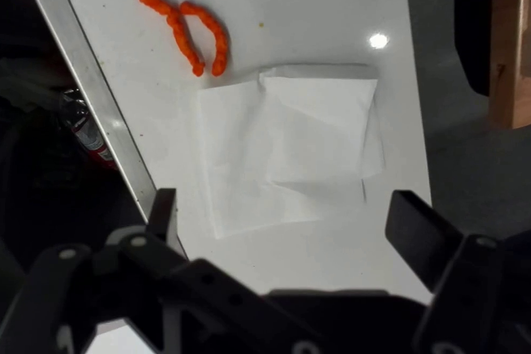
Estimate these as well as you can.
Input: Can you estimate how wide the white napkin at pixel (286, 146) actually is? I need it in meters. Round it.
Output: 0.13
